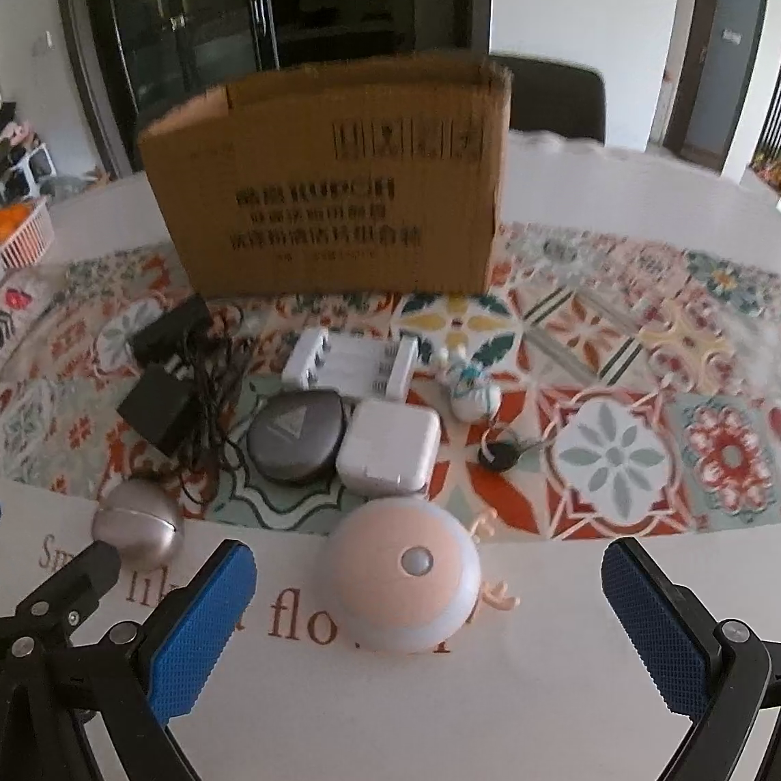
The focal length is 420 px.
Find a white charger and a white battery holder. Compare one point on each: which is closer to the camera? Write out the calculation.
White charger: pixel (388, 452), depth ≈ 19.8 cm
White battery holder: pixel (358, 368), depth ≈ 25.4 cm
Comparison: 19.8 < 25.4
Closer to the camera: white charger
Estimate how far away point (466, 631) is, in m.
0.179
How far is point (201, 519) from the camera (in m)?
0.207
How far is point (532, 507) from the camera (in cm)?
21.2
